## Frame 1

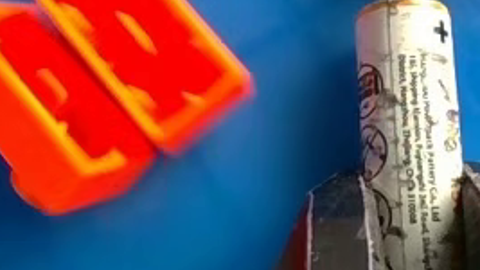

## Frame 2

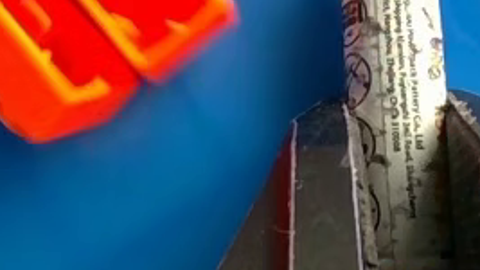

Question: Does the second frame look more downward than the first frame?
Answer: yes

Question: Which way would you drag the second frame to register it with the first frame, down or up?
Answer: down

